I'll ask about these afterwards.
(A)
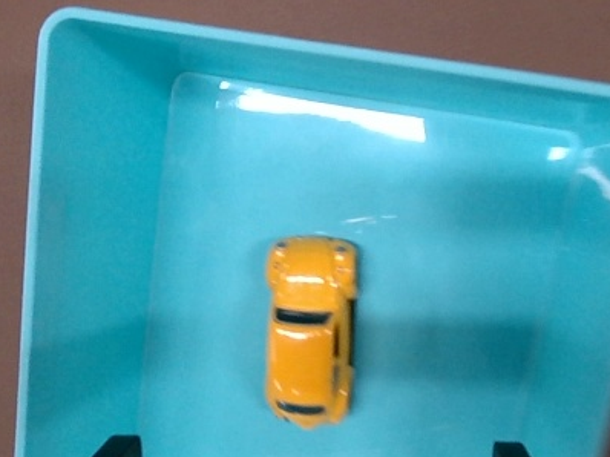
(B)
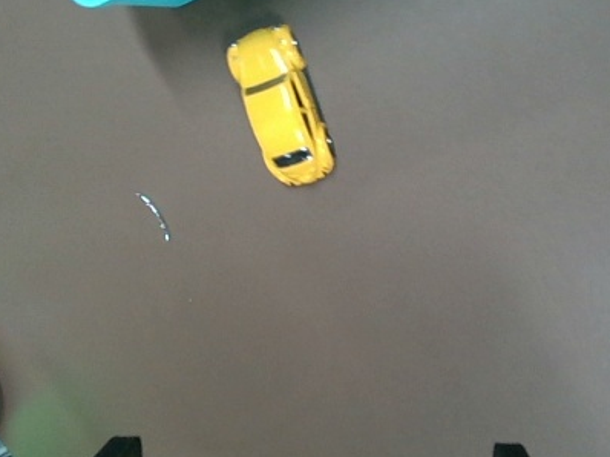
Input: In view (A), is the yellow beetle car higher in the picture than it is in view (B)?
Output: no
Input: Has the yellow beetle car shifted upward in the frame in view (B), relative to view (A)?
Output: yes
